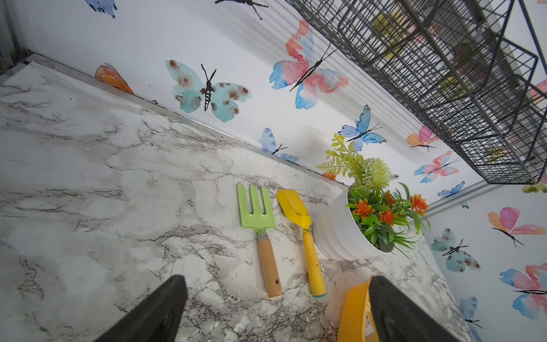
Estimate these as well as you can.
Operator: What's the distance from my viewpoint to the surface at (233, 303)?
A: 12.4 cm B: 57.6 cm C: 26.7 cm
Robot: C
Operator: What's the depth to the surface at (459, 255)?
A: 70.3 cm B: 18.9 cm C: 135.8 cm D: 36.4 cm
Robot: A
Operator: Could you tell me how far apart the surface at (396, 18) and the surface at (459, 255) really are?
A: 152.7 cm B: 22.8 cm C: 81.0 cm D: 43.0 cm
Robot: C
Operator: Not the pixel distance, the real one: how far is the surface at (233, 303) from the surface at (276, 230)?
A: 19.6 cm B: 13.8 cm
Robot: B
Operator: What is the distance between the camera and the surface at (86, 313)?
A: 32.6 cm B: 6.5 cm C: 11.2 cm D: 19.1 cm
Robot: D
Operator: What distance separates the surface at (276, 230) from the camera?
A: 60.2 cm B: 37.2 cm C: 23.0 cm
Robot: B
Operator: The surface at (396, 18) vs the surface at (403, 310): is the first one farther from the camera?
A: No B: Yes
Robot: B
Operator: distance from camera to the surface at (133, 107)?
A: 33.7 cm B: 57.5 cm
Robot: A
